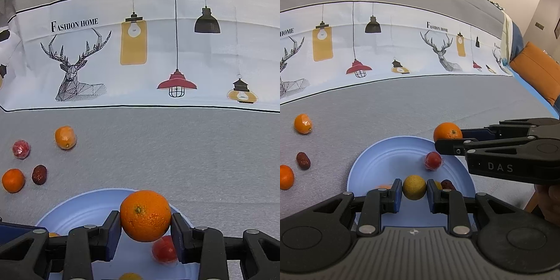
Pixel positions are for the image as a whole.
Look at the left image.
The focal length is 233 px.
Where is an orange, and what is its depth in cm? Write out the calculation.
Position in the image: (145, 215)
Opposite edges: (143, 190), (148, 242)
Size in pixels = √((148 - 143)² + (242 - 190)²) = 52 px
True size ≈ 3.4 cm
Depth = focal length × true size / size in pixels = 233 × 3.4 / 52 = 15.2 cm
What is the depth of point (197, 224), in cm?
25.7
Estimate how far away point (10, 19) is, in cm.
49.7
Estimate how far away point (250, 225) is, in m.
0.246
